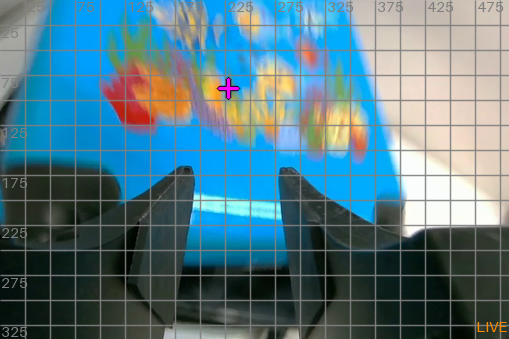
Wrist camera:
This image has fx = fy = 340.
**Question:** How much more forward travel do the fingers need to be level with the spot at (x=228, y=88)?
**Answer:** 14.3 cm

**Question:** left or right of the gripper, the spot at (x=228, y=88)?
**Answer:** Left

